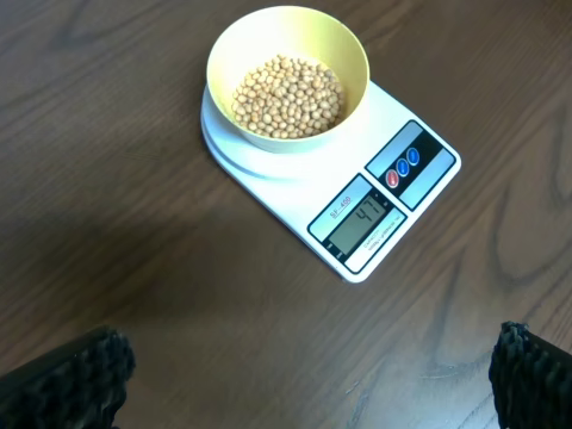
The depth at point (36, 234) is 0.335 metres.
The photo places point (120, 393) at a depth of 0.096 metres.
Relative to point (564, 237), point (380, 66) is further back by 0.064 metres.
